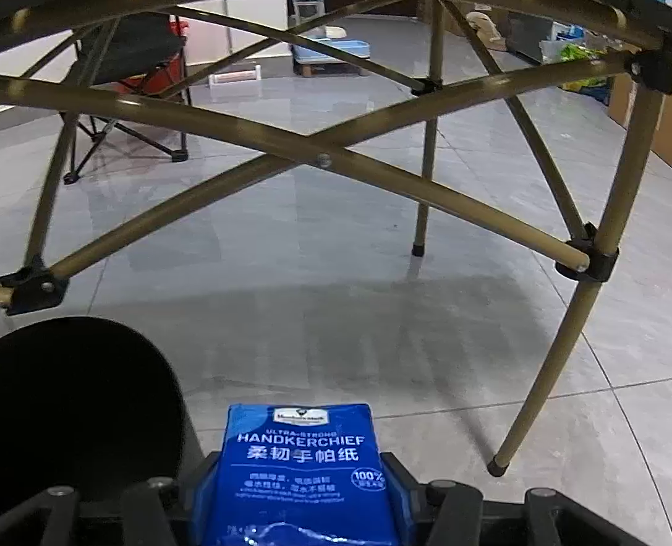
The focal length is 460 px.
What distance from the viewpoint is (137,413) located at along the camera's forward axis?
330 mm

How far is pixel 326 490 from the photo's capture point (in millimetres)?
105

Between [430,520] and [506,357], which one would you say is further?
[506,357]

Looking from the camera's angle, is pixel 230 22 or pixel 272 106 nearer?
pixel 230 22

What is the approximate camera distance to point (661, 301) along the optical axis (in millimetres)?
760

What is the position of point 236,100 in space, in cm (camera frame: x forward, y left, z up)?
(152.8, 33.7, 62.2)

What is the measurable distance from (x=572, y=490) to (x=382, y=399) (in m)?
0.277

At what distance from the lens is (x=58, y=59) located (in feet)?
4.880

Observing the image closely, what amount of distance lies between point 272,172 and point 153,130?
1264mm

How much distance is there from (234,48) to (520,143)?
1.114m

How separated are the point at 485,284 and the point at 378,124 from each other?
581 millimetres

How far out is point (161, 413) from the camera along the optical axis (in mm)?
308

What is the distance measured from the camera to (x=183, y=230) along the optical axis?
86.9 cm

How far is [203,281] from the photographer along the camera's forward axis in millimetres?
748

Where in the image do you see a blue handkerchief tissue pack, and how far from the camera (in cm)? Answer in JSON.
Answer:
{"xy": [305, 469], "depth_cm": 11.2}

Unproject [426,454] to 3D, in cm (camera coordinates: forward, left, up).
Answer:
(51.0, -11.1, -21.3)

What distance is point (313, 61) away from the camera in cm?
171.3

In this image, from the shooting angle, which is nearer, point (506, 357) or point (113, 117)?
point (113, 117)
